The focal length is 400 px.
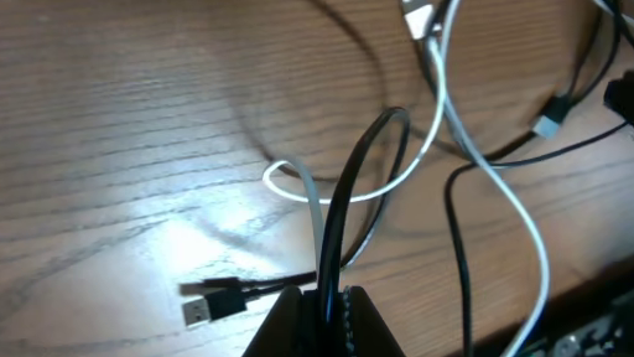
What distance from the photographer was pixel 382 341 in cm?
6.8

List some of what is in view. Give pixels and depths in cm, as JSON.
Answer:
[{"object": "black plug", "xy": [206, 306], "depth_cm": 23.1}, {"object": "silver plug", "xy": [414, 4], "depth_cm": 21.0}]

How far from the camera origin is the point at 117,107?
176 millimetres

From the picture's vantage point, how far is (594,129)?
0.31 meters

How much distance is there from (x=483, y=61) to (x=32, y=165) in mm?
244

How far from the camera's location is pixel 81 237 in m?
0.19

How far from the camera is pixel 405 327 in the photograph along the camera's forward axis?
1.012 feet

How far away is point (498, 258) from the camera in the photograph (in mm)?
322

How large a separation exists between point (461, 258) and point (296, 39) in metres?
0.21

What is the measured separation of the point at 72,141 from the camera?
0.17 metres

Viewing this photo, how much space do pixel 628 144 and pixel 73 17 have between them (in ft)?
1.33

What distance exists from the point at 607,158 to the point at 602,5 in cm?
13.0

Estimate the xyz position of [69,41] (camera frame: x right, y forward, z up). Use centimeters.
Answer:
(-9.9, 16.0, 5.5)

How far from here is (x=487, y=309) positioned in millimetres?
342

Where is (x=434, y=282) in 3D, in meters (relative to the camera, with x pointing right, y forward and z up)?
(0.088, 0.302, -0.078)

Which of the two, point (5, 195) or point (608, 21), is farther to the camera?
point (608, 21)

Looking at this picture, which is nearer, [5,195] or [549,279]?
[5,195]

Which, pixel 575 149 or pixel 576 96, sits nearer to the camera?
pixel 576 96
